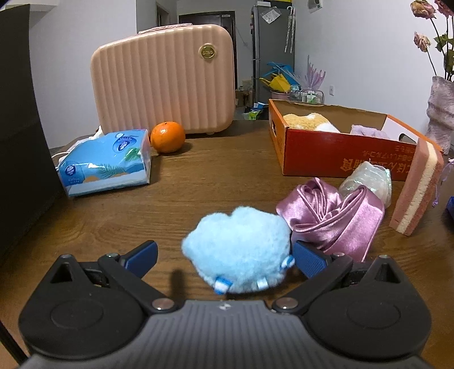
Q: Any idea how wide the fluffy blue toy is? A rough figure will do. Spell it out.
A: seventy-six millimetres
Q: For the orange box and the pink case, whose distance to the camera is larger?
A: the pink case
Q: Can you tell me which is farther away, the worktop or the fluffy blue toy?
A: the worktop
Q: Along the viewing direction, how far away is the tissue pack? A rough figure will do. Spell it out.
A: two hundred fifty-three millimetres
